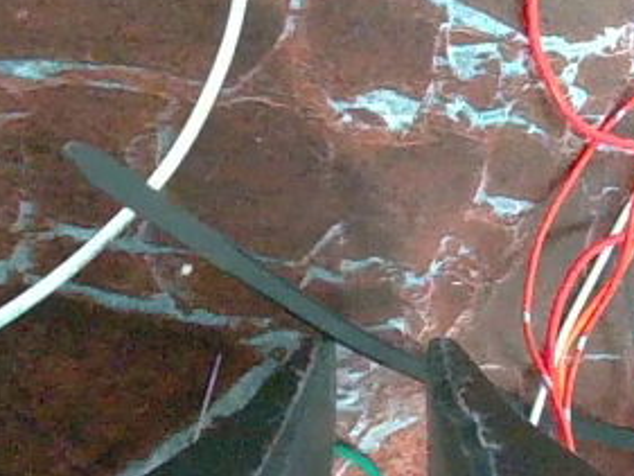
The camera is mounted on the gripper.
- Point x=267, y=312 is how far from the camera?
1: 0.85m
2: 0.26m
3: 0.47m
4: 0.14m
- 4
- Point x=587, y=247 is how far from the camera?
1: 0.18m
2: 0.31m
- 1
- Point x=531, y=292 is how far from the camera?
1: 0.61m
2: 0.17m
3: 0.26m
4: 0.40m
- 2
